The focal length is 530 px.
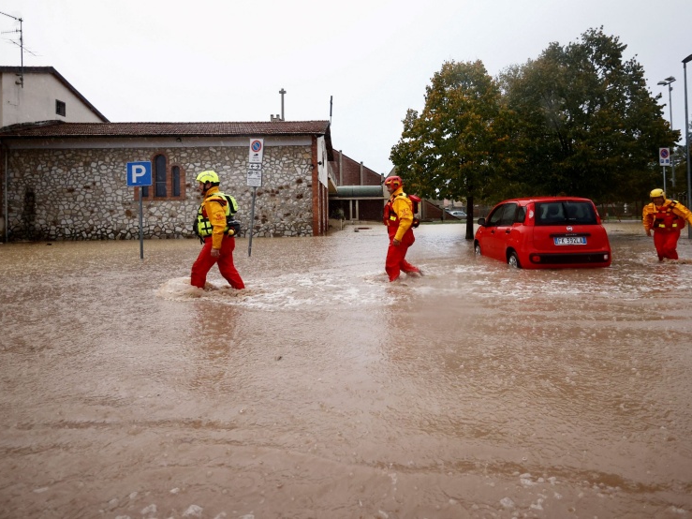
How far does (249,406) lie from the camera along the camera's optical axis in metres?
3.23

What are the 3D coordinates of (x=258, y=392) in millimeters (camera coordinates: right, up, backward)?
(-577, -883, -3466)

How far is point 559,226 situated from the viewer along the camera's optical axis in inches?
387

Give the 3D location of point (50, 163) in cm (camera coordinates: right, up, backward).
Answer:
(-1384, 449, -2422)

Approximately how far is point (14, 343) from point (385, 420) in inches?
149

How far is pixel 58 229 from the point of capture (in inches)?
962

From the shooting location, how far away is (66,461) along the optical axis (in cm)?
250

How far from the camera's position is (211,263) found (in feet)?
24.3

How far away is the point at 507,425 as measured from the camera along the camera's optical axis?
9.62ft

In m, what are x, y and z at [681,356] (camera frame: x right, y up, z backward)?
(2.66, -0.77, -4.26)

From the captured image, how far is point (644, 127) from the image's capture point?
67.3ft

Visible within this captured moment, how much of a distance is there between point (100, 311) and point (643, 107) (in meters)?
21.3

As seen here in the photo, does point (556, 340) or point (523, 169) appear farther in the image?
point (523, 169)

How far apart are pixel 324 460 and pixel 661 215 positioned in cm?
1096

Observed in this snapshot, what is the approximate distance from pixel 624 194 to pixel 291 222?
24781 mm

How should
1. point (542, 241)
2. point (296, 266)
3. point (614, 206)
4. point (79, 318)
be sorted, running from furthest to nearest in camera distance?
point (614, 206)
point (296, 266)
point (542, 241)
point (79, 318)

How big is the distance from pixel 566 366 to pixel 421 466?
2031 mm

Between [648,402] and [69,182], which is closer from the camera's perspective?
[648,402]

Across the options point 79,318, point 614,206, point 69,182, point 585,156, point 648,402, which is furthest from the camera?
point 614,206

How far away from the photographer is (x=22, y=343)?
4.82 meters

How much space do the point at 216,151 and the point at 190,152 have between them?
1242 mm

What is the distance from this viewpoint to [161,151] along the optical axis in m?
24.5

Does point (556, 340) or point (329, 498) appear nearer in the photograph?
point (329, 498)
